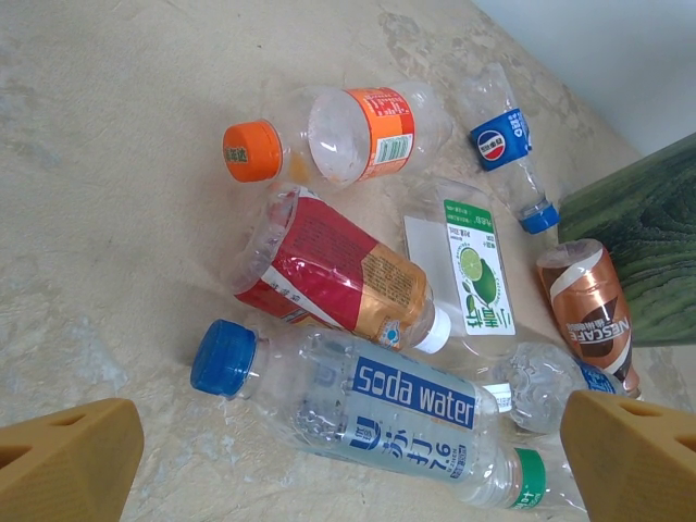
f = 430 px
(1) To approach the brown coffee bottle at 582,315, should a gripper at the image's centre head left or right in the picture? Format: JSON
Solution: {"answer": "right"}
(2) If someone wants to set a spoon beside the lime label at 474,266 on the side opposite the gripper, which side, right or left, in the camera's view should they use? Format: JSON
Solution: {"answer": "right"}
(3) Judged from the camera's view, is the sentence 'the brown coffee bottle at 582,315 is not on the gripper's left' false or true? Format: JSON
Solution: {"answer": "true"}
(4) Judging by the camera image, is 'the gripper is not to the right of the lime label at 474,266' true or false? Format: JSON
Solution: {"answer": "true"}
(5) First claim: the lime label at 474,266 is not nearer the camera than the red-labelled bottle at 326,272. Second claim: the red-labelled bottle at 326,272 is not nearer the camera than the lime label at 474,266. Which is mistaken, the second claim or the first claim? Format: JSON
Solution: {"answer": "the second claim"}
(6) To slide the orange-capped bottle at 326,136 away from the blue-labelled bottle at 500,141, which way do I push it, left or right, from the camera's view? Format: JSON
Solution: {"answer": "left"}
